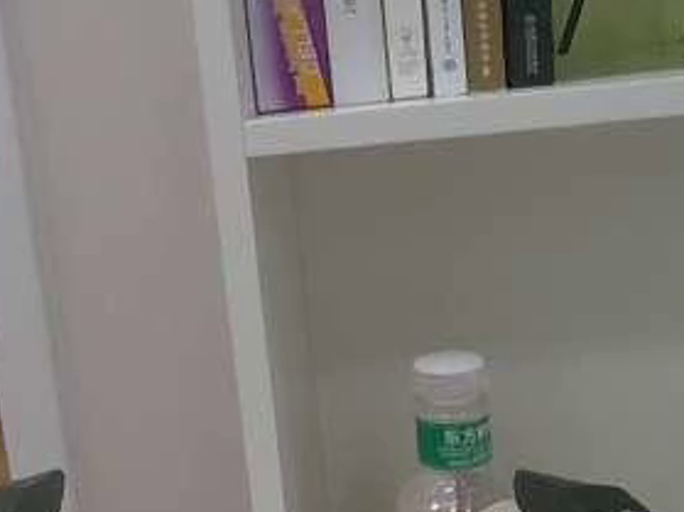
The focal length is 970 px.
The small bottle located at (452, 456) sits 53.0cm from the camera.
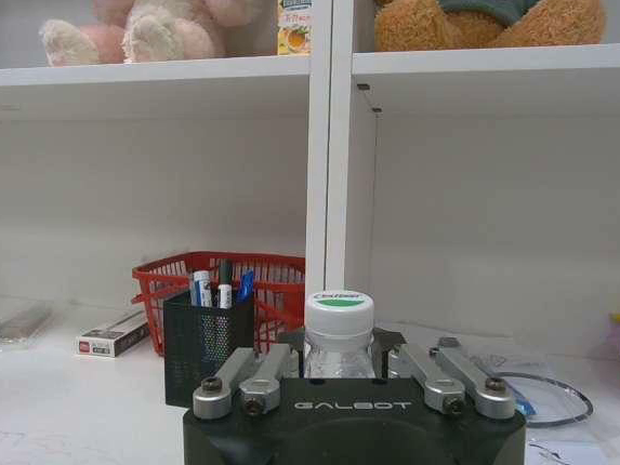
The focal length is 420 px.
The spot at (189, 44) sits 45.8cm from the camera.
